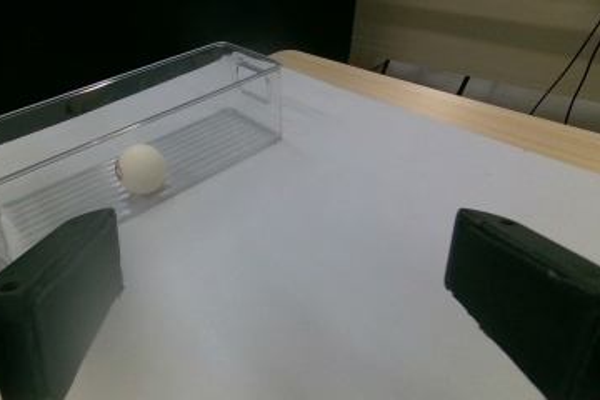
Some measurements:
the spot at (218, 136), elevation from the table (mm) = 36
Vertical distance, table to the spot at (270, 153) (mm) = 0
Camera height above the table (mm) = 187
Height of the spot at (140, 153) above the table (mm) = 53
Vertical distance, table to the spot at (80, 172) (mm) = 58
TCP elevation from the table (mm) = 107
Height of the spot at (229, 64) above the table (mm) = 53
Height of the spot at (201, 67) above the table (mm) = 55
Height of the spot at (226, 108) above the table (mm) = 57
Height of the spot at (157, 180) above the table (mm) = 22
